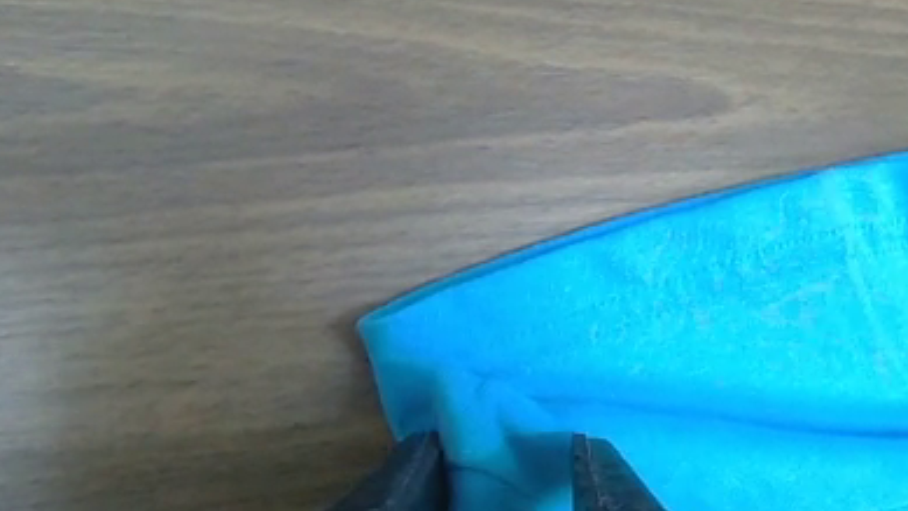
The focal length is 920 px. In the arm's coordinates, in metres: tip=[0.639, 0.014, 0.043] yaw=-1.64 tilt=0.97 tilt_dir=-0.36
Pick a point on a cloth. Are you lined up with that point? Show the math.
Cloth: at (876, 372)
Where the gripper would land, going straight down: (489, 446)
Offset right in the image ≈ 0.089 m
Offset up in the image ≈ 0.012 m
Image right, in the arm's axes = (cos(yaw), sin(yaw)) = (cos(-1.64), sin(-1.64)) = (-0.069, -0.998)
Image up, in the arm's axes = (-sin(yaw), cos(yaw)) = (0.998, -0.069)
Move = offset right × image right + offset up × image up = 0.089 × (-0.069, -0.998) + 0.012 × (0.998, -0.069) = (0.006, -0.090) m
Goal = tip + move = (0.639, 0.014) + (0.006, -0.090) = (0.645, -0.076) m
Length of the move = √(0.006² + (-0.090)²) = 0.090 m
Lined up (within 0.02 m)? 0.090 ≥ 0.02, so no
